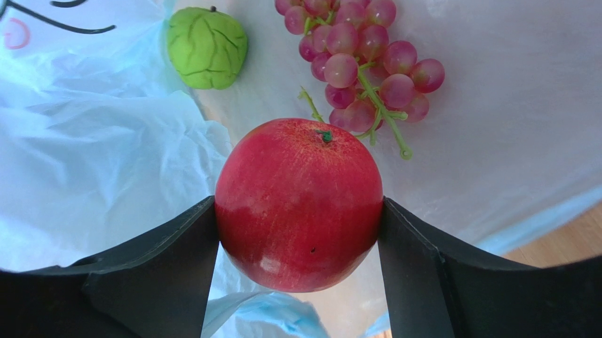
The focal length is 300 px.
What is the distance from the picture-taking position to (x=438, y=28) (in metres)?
0.17

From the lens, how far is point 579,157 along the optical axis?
5.58 inches

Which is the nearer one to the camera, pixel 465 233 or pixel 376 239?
pixel 376 239

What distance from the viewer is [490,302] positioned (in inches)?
2.19

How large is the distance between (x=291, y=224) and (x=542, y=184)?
13.4 cm

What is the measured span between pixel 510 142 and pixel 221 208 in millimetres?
151

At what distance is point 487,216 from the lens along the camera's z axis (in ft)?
0.56

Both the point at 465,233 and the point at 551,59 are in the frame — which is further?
the point at 465,233

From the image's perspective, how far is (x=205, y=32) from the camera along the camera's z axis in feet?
0.80

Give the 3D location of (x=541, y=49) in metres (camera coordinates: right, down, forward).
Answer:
(0.119, -0.057, 0.146)

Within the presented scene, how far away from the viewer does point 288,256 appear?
110mm

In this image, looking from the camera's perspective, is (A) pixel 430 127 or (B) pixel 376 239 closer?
(B) pixel 376 239

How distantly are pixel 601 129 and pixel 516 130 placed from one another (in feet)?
0.10

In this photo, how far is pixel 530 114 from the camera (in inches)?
5.97

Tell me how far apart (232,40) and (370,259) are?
20.9 centimetres

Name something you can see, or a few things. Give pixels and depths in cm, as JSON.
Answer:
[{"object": "bright green ball", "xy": [207, 46], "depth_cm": 24.5}, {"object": "grapes", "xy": [360, 63], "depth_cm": 17.8}, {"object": "red apple", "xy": [298, 204], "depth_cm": 10.8}]

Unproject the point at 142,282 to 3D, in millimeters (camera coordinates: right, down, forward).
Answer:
(-38, 28, 73)

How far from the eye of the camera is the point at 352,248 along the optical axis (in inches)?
4.56
